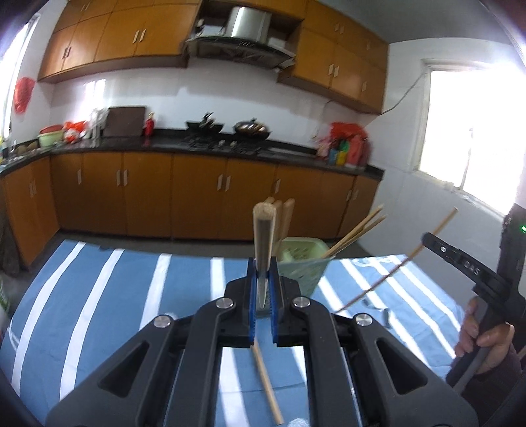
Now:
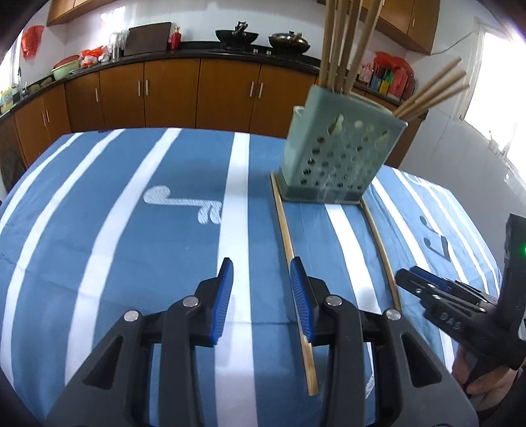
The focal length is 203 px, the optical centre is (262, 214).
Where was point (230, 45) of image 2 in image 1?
[199, 135]
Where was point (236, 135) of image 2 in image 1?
[212, 261]
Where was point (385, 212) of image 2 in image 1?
[328, 307]
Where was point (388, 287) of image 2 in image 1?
hidden
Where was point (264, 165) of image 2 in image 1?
hidden
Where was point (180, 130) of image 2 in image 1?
[169, 259]
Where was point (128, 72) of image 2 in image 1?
[108, 159]
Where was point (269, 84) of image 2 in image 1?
[235, 177]
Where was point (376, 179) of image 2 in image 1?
[324, 278]
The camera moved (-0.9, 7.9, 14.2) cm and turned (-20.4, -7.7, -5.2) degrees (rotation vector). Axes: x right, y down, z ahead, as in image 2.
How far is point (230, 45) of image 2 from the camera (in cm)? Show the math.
In image 1: (199, 135)
Lens distortion: too large to triangulate
Estimated depth ≈ 104.2 cm
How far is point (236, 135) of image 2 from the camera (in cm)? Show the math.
In image 1: (212, 261)
Lens distortion: too large to triangulate
Estimated depth ≈ 35.4 cm
